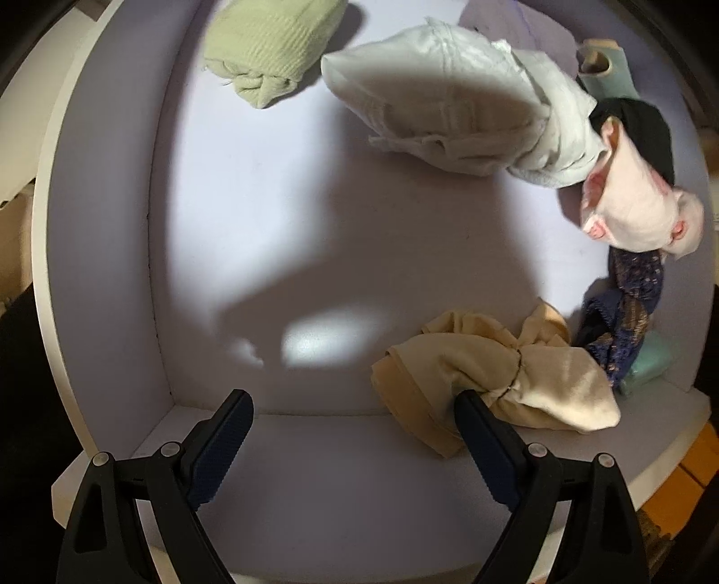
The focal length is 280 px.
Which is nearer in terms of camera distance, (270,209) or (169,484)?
(169,484)

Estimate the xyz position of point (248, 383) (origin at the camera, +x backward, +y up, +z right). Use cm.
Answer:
(-13.4, -3.7, -5.4)

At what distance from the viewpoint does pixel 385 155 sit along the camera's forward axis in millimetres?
111

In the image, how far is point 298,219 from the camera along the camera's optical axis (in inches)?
4.60

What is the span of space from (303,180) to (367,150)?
0.032m

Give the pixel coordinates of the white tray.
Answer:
(103, 279)

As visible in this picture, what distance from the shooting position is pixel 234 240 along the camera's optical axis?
118 millimetres

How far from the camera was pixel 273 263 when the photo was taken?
121mm

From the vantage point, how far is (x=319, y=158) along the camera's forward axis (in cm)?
11.0

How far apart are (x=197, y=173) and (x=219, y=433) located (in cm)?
11.9

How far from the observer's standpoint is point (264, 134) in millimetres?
107

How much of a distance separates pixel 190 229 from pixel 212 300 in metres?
0.038

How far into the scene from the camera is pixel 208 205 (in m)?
0.114

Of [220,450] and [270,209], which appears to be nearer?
[220,450]

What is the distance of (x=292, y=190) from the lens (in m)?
0.114

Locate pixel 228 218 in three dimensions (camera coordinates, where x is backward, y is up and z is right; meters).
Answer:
(-0.115, 0.044, -0.058)

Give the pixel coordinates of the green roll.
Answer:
(269, 48)
